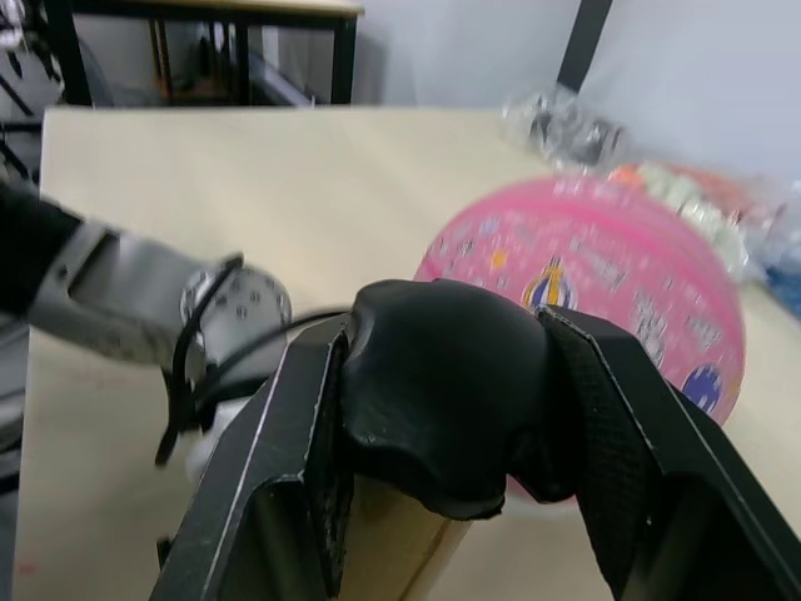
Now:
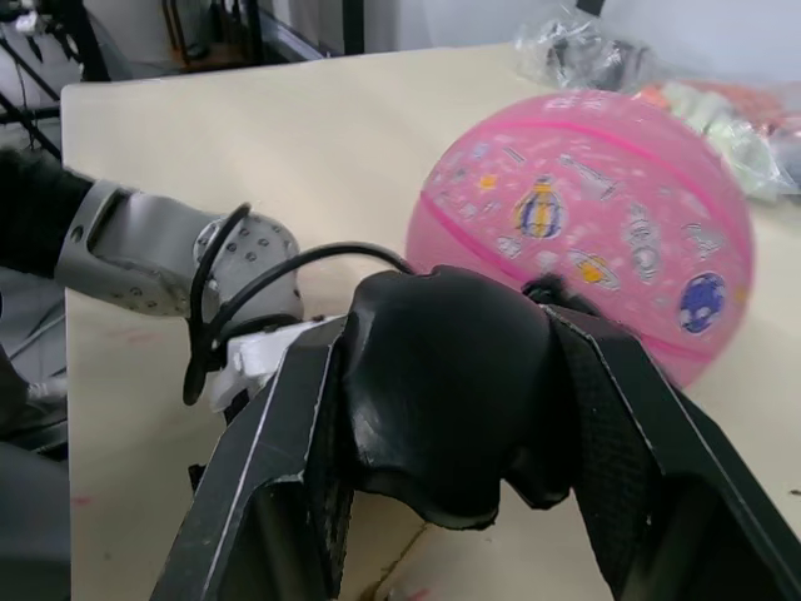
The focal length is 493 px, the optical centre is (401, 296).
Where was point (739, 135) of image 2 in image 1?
[710, 219]
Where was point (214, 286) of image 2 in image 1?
[201, 341]
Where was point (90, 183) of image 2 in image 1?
[78, 220]
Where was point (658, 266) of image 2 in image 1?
[664, 355]
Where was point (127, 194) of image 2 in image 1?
[116, 235]
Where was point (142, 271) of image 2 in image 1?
[127, 319]
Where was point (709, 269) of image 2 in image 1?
[708, 360]
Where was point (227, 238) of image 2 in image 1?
[218, 290]
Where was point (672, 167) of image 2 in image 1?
[677, 260]
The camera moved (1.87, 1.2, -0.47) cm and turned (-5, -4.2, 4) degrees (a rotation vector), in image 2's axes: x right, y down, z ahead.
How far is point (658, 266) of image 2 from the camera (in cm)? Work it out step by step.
Same point in image 1: (664, 355)
Lens distortion: small
Without the rotation = (664, 355) rotated by (5, 4.2, -4) degrees = (713, 293)
Parallax in x = 713 - 658 = 55 px
Pixels from centre = 713 - 401 = 312 px
Depth = (focal length * move right - pixels from centre * move ahead) / parallax = (493 * 1.87 - 312 * (-0.47)) / 55 = (921.91 - (-146.64)) / 55 = 1068.55 / 55 = 19.4 cm
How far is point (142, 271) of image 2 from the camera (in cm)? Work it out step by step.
Same point in image 1: (127, 319)
Lens distortion: small
Without the rotation = (127, 319) rotated by (5, 4.2, -4) degrees = (174, 293)
Parallax in x = 174 - 142 = 32 px
Pixels from centre = 174 - 401 = -227 px
Depth = (focal length * move right - pixels from centre * move ahead) / parallax = (493 * 1.87 - (-227) * (-0.47)) / 32 = (921.91 - 106.69) / 32 = 815.22 / 32 = 25.5 cm
